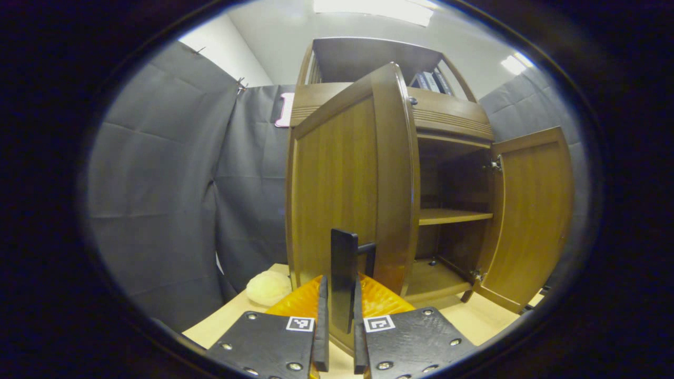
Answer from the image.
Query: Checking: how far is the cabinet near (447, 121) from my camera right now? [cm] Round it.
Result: about 37 cm
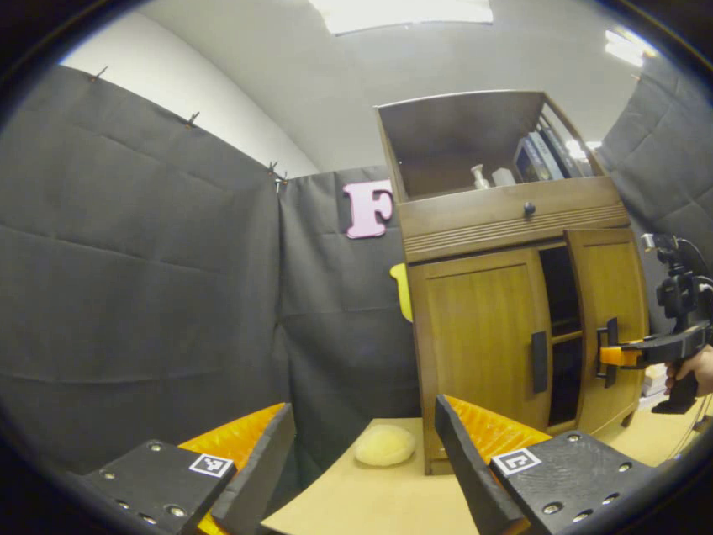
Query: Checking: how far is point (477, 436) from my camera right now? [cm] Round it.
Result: about 8 cm
